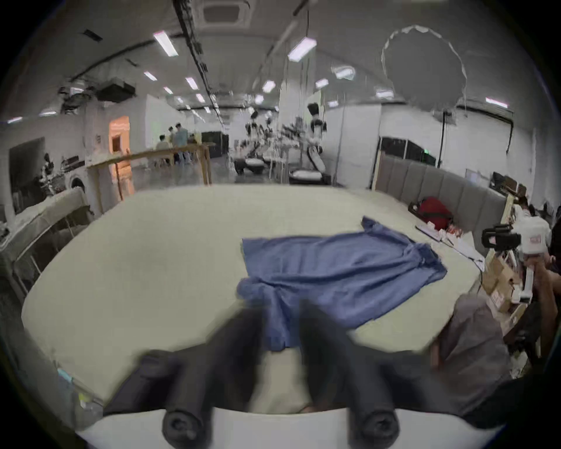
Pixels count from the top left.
Estimate the camera's range to pixel column 366, row 107. Measure in cm. Format: JSON
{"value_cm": 233}
From pixel column 246, row 182, how far is pixel column 334, row 163 in cm? Format: JSON
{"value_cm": 203}
What is the distance between the camera and pixel column 246, row 182 in cm? Format: JSON
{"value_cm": 317}
I need to know which is nearer the camera, pixel column 165, row 163 or pixel column 184, row 234. Format: JSON
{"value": "pixel column 184, row 234"}
is pixel column 402, row 142 closer than 700 centimetres to the camera
Format: JSON
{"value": true}
Which one is farther, camera-wise: pixel column 155, row 119 or pixel column 334, row 163? Format: JSON
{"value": "pixel column 155, row 119"}
How far do you reckon pixel column 366, row 107 is from pixel column 184, row 234 in cm? Format: JSON
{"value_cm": 347}
how far is it pixel column 155, row 119 to pixel column 165, row 163
Measure in cm. Format: JSON
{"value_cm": 215}
